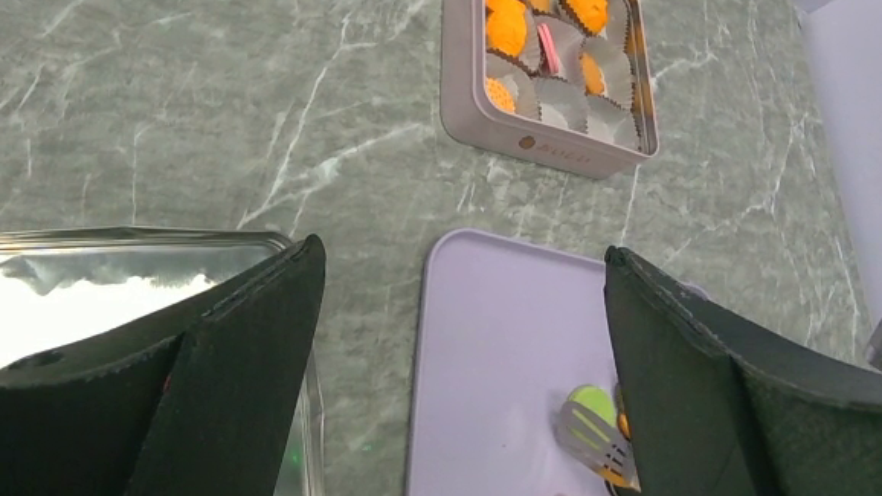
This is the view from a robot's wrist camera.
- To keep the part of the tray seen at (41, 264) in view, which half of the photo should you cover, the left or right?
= right
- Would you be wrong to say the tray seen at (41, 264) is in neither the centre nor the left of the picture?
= yes
